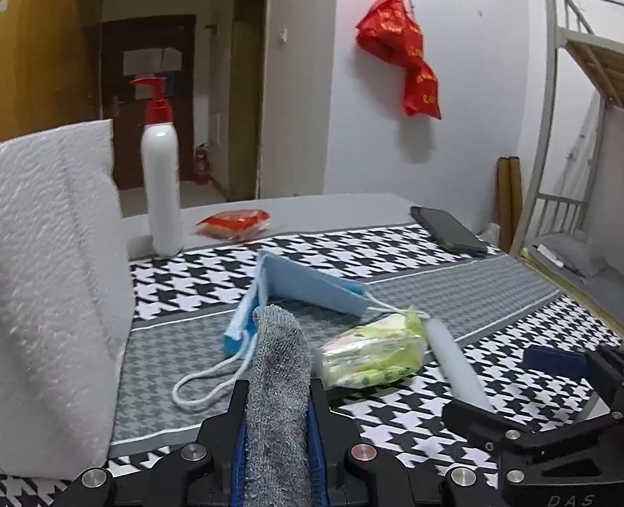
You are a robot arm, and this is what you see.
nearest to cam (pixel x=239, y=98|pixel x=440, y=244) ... Pixel x=440, y=244
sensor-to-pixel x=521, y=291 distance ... 14in
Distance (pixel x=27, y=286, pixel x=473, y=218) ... 92in
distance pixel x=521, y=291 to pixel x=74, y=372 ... 18in
